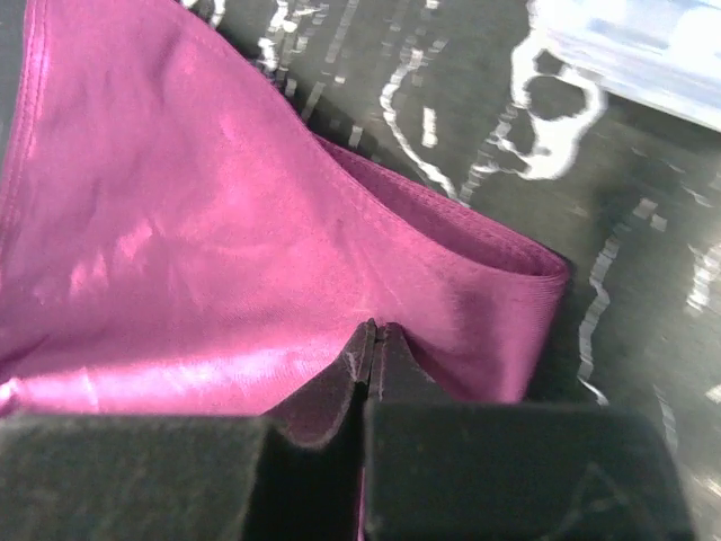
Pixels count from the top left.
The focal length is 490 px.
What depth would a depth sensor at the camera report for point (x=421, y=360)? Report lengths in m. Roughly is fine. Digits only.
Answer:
0.14
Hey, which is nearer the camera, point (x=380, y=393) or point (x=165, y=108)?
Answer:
point (x=380, y=393)
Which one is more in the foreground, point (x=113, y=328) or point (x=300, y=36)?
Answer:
point (x=300, y=36)
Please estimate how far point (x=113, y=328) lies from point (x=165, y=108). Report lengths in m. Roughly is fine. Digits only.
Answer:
0.10
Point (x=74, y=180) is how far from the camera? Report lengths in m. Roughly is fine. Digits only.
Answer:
0.22
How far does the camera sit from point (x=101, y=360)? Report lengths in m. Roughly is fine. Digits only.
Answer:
0.22
